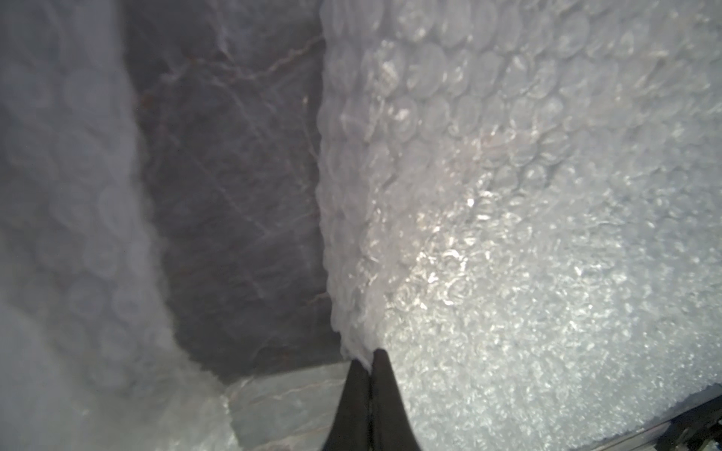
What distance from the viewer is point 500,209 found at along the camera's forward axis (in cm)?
8.6

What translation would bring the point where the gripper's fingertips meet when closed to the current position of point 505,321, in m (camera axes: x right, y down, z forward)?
(0.062, -0.010, 0.015)

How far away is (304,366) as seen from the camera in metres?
0.093

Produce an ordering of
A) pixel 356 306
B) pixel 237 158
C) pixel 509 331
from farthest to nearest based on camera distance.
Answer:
pixel 509 331
pixel 356 306
pixel 237 158

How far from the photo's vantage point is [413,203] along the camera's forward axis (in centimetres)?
7.9

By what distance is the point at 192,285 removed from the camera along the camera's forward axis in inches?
2.80

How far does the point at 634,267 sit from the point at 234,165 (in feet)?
0.562

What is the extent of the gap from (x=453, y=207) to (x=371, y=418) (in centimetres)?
6.2

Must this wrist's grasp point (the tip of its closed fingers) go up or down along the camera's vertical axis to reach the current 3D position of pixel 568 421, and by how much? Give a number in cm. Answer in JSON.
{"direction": "down", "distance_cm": 7.4}

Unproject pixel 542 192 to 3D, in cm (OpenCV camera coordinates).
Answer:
(6.1, -1.0, 8.7)

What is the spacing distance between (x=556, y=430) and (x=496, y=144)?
199 millimetres

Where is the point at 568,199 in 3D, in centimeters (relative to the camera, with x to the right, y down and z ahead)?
(7.4, -0.8, 9.1)

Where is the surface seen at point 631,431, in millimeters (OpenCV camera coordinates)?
(229, 167, 215)

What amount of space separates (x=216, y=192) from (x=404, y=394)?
0.105m

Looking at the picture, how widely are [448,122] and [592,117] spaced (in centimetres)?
5.0

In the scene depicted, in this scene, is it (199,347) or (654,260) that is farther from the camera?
(654,260)

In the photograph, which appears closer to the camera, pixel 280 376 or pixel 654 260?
pixel 280 376

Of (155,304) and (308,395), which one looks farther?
(308,395)

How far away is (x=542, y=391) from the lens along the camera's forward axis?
0.142m

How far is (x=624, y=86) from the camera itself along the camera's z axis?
0.256 ft

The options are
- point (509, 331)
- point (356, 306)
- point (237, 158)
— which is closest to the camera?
point (237, 158)

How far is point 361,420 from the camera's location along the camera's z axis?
64 millimetres

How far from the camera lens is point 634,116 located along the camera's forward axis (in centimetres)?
8.3

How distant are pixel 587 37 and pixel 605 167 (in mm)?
43

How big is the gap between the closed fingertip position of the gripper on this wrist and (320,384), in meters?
0.019

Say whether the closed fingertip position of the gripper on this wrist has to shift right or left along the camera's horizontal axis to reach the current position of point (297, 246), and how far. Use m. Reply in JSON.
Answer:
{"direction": "left", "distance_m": 0.020}

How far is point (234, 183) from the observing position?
6.4cm
